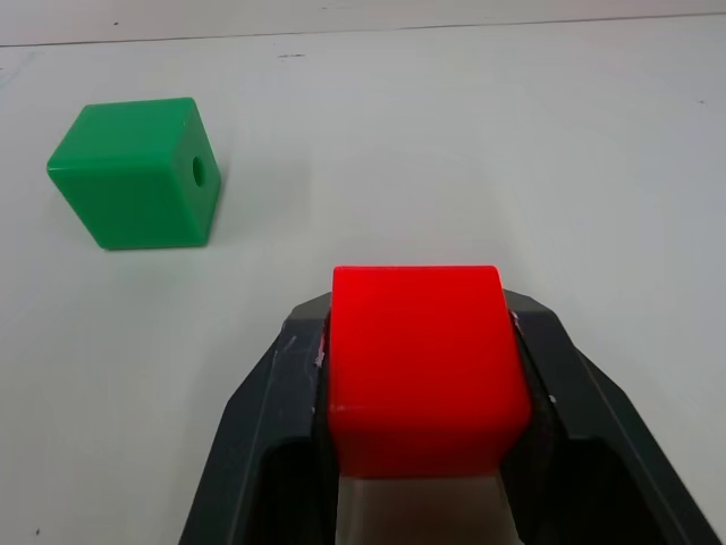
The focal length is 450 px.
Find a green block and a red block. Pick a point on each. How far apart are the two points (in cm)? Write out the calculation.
Green block: at (136, 174), depth: about 10.6 cm
Red block: at (423, 363), depth: about 6.5 cm
Offset in the image plane: about 7.3 cm
Depth offset = 10.6 - 6.5 = 4.1 cm
Distance = sqrt(offset in the image plane^2 + depth offset^2) = sqrt(7.3^2 + 4.1^2) = 8.4 cm
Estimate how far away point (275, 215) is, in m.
0.133
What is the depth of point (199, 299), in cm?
11.3
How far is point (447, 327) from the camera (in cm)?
6.8
